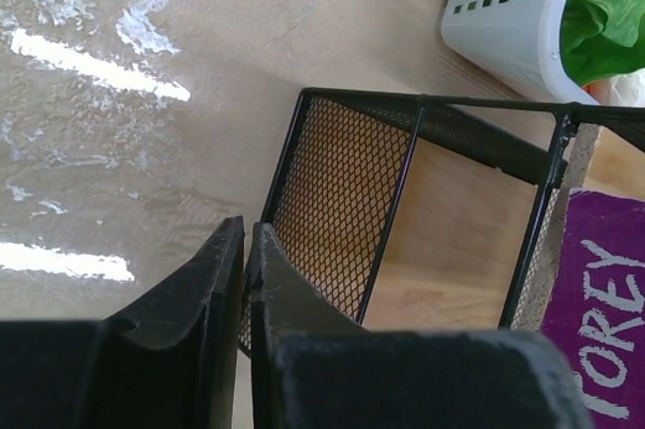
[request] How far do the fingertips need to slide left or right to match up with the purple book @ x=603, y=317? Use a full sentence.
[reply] To line the gripper up with the purple book @ x=603, y=317, it needs to move 113 mm right.
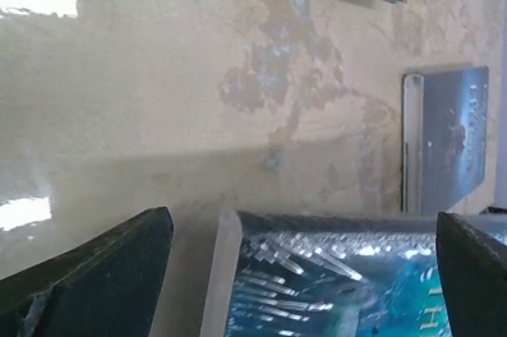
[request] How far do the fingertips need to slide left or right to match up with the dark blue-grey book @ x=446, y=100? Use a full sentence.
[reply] To line the gripper up with the dark blue-grey book @ x=446, y=100, it needs to move 129 mm right.
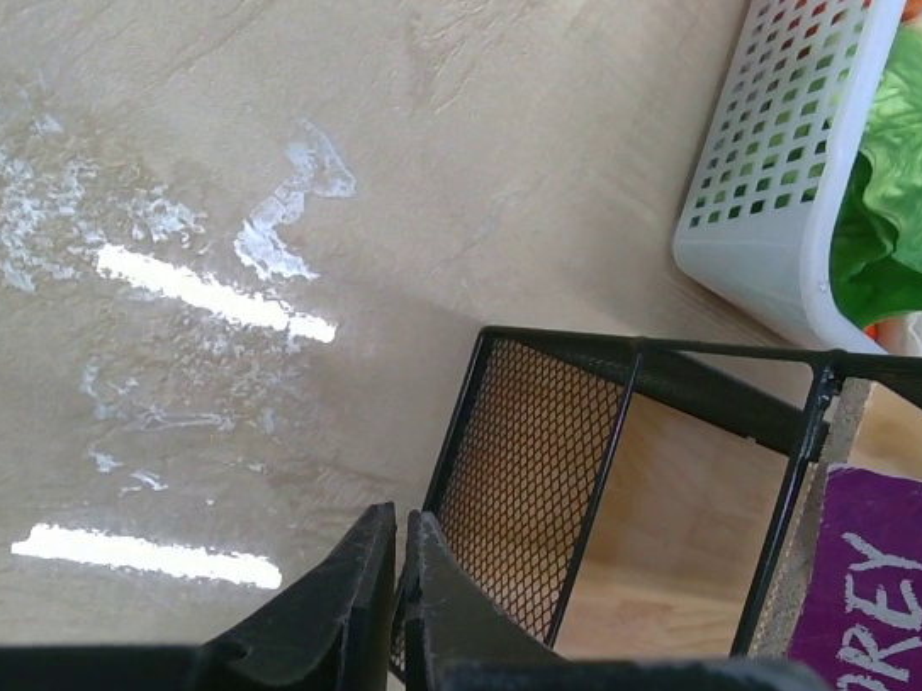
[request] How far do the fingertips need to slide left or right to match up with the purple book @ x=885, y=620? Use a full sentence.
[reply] To line the gripper up with the purple book @ x=885, y=620, it needs to move 114 mm right.
